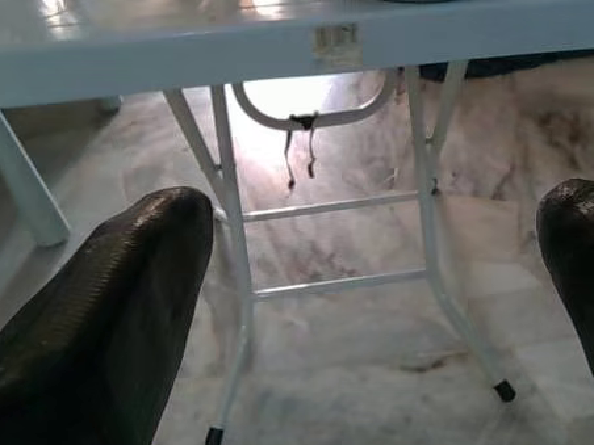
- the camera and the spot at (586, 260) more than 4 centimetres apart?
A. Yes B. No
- A. Yes
